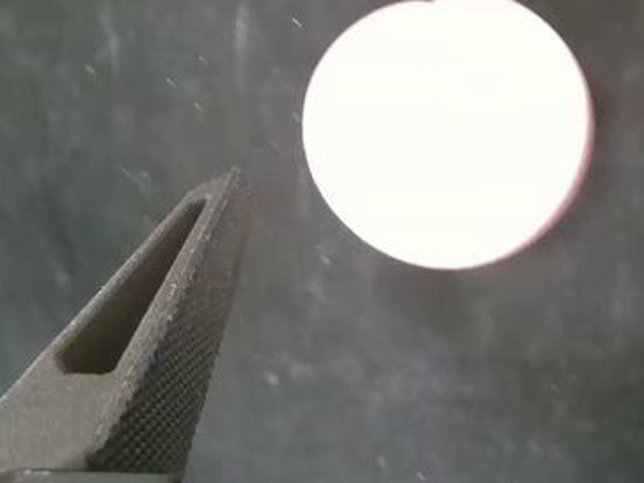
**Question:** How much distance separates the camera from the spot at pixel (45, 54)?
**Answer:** 19.3 centimetres

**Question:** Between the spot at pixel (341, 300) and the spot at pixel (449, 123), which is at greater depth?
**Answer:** the spot at pixel (341, 300)

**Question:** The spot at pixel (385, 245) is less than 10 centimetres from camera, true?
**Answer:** no

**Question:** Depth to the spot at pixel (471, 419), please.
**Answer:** 20.1 centimetres

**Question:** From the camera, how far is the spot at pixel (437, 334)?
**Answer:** 19.1 centimetres

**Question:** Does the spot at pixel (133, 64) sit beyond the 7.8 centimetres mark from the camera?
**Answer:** yes

